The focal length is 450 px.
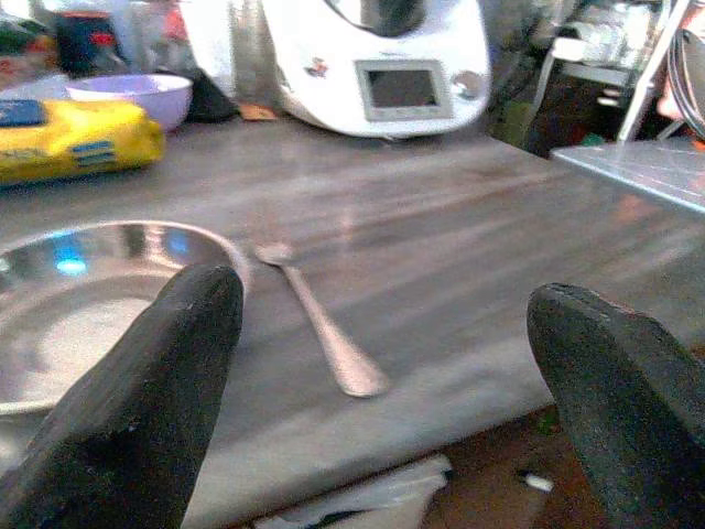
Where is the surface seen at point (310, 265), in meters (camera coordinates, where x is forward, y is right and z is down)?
(0.312, -0.032, 0.003)

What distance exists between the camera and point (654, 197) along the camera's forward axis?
18.75 inches

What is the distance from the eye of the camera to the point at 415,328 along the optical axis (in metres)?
0.256

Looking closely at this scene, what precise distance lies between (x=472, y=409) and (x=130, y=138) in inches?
14.92

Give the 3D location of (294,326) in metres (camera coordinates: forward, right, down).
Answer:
(0.254, -0.034, 0.037)

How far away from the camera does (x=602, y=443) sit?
0.074 m

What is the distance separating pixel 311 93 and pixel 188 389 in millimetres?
501

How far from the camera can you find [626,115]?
0.651 metres

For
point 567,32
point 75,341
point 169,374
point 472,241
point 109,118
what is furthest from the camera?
point 567,32

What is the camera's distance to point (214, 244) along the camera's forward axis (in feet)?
0.895

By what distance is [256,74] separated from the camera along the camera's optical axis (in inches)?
26.88

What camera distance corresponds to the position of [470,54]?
1.948 feet

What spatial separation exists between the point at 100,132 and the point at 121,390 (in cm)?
41.3

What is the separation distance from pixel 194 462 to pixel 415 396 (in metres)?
0.153

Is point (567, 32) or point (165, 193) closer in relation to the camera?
point (165, 193)

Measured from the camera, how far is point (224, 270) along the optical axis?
9.6cm

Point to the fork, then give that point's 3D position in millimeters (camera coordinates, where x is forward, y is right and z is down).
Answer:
[321,325], at (253, -19, 36)

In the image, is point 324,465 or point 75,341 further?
point 75,341
